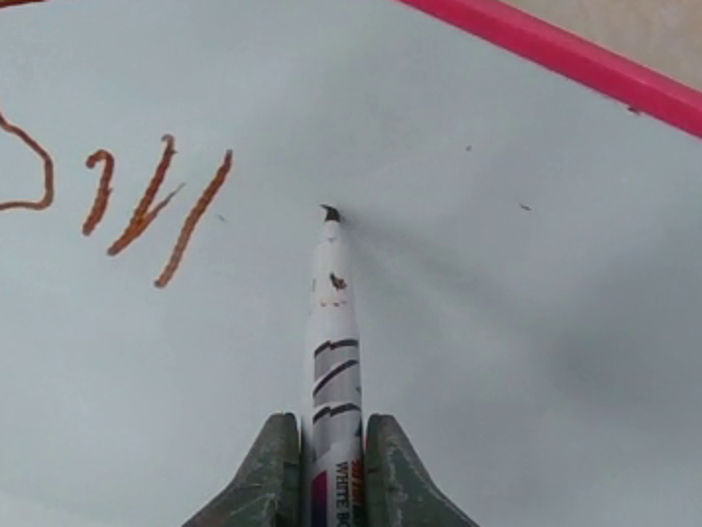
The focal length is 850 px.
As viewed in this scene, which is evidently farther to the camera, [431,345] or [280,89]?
[431,345]

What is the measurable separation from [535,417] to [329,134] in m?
0.083

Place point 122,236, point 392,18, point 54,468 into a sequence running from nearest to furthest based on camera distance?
point 392,18 < point 122,236 < point 54,468

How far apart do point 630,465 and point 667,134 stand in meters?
0.085

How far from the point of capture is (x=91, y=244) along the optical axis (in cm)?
22.1

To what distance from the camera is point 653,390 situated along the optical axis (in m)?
0.184

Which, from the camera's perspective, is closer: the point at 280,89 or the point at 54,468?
the point at 280,89

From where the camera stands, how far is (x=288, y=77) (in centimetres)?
17.3

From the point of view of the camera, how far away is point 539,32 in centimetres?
14.9

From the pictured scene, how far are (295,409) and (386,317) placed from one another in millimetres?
46

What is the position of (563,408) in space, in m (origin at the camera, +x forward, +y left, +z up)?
(0.196, -0.050, -0.034)

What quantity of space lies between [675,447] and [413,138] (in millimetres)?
93

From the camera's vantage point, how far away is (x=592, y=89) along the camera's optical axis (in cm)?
15.1

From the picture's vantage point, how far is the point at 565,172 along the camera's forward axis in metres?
0.163

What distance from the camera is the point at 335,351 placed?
145 millimetres

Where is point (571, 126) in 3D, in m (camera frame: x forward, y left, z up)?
(0.157, -0.040, 0.025)

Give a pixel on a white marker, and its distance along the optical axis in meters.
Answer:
(333,331), 0.148 meters

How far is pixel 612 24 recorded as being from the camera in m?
0.397
